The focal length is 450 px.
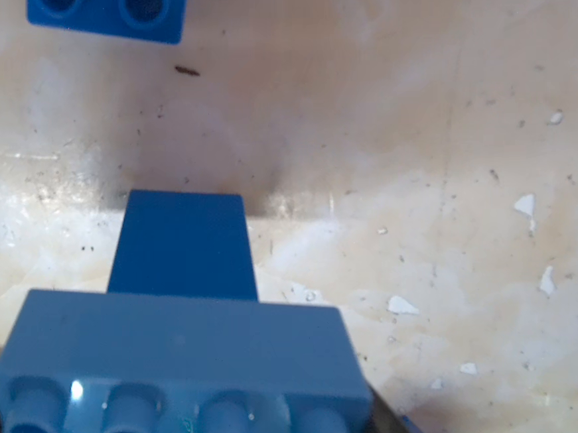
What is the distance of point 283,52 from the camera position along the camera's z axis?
4.25 inches

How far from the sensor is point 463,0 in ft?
0.362

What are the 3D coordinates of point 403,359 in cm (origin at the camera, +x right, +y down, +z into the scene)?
(3.4, 4.2, 16.9)

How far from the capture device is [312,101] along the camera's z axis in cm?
11.6

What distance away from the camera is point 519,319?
0.547ft

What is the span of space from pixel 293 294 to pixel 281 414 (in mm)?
67

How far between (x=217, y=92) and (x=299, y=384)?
65mm

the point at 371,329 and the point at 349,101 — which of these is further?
the point at 371,329

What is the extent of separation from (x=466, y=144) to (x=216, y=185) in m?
0.066

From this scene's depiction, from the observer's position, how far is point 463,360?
0.173 m

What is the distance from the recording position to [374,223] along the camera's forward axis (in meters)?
0.139

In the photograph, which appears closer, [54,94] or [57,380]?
[57,380]

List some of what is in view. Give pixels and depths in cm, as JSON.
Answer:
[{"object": "blue brick", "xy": [183, 246], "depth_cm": 10.6}, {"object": "table", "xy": [514, 40], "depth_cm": 11.8}]

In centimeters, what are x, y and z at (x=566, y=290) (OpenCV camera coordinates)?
(7.8, 1.8, 16.2)

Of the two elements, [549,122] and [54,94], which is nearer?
[54,94]

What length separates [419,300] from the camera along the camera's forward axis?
0.157 metres

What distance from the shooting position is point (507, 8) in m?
0.113

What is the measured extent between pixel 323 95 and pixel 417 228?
4.8 cm
